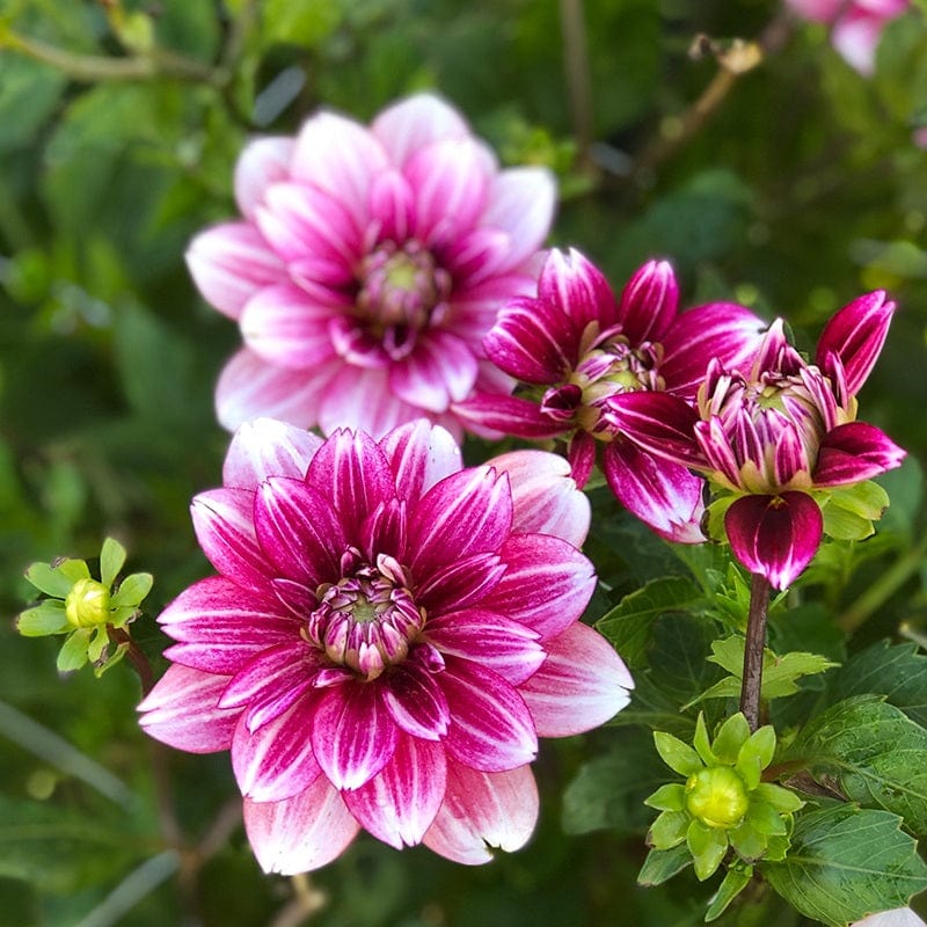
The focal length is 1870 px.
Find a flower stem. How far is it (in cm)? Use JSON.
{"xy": [754, 650], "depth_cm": 37.8}
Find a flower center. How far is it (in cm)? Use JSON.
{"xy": [366, 618], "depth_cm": 39.9}
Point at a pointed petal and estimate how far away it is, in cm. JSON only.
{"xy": [224, 625], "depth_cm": 39.1}
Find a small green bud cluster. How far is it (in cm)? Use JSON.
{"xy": [722, 797], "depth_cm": 37.5}
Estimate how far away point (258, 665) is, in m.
0.389
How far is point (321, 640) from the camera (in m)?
0.400
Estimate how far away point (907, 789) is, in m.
0.387
